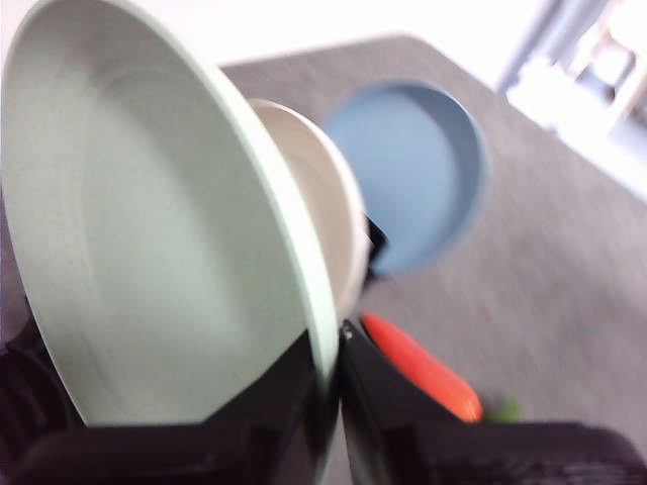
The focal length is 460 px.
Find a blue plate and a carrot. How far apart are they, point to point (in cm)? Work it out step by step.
Blue plate: at (409, 141), depth ≈ 48.0 cm
Carrot: at (421, 368), depth ≈ 43.8 cm
Difference across the image ≈ 22.5 cm
Depth difference = 48.0 - 43.8 = 4.2 cm
Straight-line distance = sqrt(difference across the image^2 + depth difference^2) = sqrt(22.5^2 + 4.2^2) = 22.9 cm
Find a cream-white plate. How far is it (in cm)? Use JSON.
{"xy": [169, 257], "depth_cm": 17.8}
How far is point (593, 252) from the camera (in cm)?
66.4
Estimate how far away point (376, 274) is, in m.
0.505
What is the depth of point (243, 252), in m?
0.152
